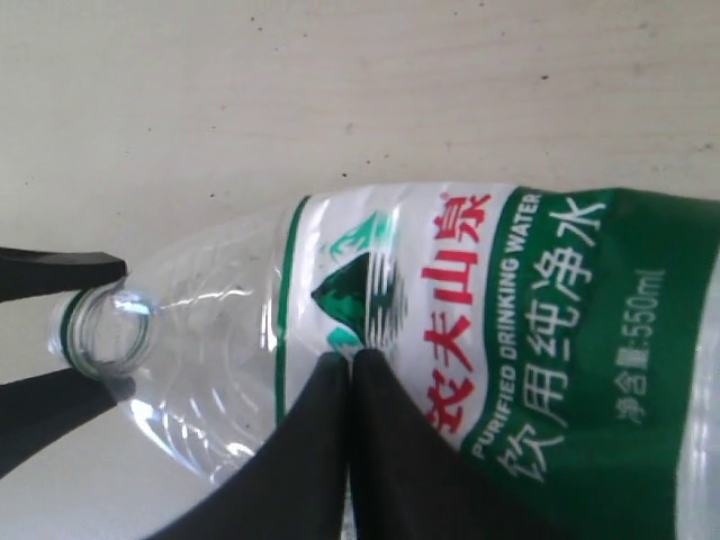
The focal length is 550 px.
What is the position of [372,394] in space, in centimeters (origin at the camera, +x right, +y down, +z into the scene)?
(0.3, 2.6, 9.7)

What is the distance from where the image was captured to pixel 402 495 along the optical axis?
0.068m

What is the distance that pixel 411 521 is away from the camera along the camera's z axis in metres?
0.062

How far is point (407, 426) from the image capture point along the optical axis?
0.283ft

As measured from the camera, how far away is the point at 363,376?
103 mm

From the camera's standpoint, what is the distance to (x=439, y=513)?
6.4cm

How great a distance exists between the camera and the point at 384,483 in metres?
0.072

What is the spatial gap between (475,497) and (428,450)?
1.3 cm

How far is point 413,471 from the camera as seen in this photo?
2.92 inches

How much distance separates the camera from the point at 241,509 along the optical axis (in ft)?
0.210

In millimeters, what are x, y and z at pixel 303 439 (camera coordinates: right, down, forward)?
(-8, 29, 82)

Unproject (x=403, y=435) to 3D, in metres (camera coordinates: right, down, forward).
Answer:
(0.007, 0.029, 0.083)

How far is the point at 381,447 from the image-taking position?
8.1cm
